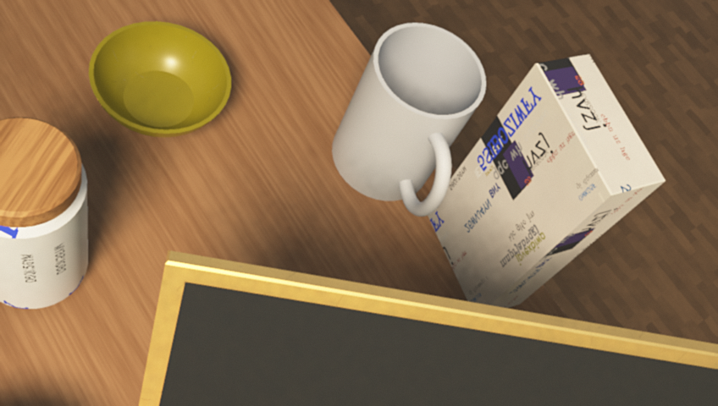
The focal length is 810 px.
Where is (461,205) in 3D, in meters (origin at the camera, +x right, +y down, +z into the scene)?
(0.069, 0.001, 0.551)

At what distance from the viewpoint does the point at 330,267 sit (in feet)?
1.819

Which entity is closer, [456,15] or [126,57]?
[126,57]

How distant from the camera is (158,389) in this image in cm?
37.1

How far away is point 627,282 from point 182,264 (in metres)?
1.600

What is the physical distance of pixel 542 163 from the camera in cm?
46.3

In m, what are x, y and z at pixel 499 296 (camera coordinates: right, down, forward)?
(0.092, 0.061, 0.533)

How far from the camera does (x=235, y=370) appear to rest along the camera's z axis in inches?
14.32

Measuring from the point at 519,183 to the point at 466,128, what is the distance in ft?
4.561

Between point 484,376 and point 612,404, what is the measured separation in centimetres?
6.9

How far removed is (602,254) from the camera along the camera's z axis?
5.878 feet

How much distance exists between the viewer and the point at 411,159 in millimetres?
545

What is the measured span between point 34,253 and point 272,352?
148 mm

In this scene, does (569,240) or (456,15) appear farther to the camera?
(456,15)

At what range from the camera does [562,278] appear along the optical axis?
1.730 meters

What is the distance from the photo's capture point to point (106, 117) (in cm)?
56.2

